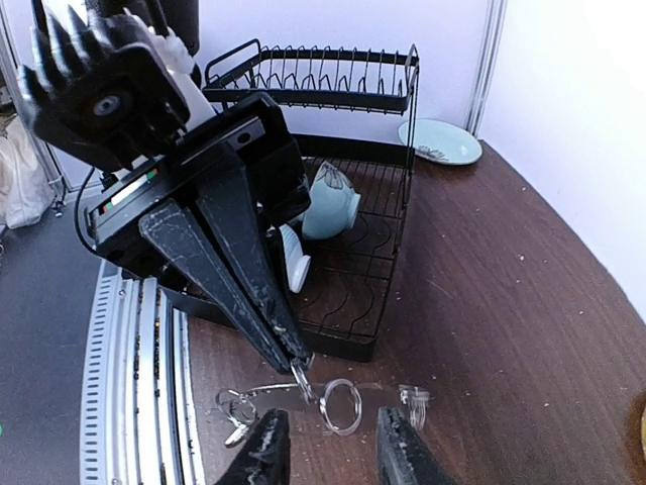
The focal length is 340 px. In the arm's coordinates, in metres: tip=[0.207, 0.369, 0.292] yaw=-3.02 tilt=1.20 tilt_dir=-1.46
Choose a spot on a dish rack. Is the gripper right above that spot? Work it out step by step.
Dish rack: pixel (339, 305)
Going straight down, the gripper lands: below the image
Offset right in the image ≈ 0.019 m
Offset up in the image ≈ 0.220 m
Image right, in the arm's axes = (cos(yaw), sin(yaw)) = (cos(-3.02), sin(-3.02)) = (-0.993, -0.121)
Image up, in the arm's axes = (-sin(yaw), cos(yaw)) = (0.121, -0.993)
Move = offset right × image right + offset up × image up = 0.019 × (-0.993, -0.121) + 0.220 × (0.121, -0.993) = (0.008, -0.221) m
Goal = tip + move = (0.207, 0.369) + (0.008, -0.221) = (0.215, 0.148) m
Distance to move = √(0.008² + (-0.221)²) = 0.221 m
Lined up (within 0.02 m)? 0.221 ≥ 0.02, so no
